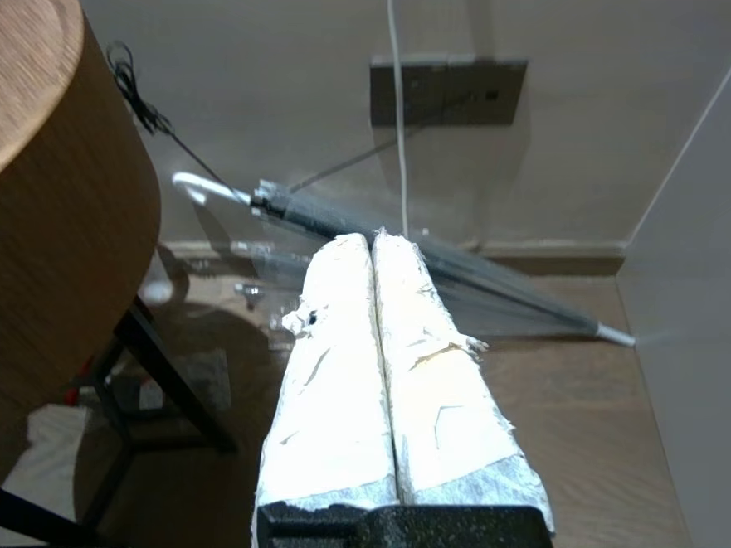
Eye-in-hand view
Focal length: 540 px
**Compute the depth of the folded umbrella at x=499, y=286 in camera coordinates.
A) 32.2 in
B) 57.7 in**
A

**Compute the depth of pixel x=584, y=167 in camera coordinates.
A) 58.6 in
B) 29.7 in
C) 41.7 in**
B

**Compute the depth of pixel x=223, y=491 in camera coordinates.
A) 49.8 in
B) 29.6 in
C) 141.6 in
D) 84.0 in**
B

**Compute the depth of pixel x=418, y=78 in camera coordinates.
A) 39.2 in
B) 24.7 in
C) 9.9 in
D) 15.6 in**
B

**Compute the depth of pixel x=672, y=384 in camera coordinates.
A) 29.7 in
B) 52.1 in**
A

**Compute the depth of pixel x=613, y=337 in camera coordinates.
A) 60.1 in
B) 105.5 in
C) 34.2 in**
C

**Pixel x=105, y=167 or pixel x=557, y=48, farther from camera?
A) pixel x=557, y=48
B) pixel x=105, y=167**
A

